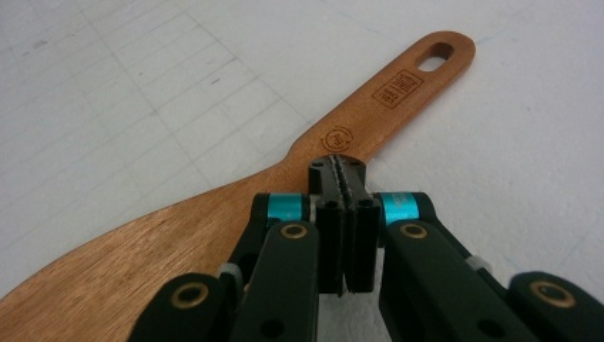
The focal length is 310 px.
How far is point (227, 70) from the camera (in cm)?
15.4
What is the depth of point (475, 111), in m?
0.12
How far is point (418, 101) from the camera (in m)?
0.12
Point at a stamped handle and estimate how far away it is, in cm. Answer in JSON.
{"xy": [361, 124], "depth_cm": 10.8}
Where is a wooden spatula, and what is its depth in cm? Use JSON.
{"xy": [80, 301], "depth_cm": 9.1}
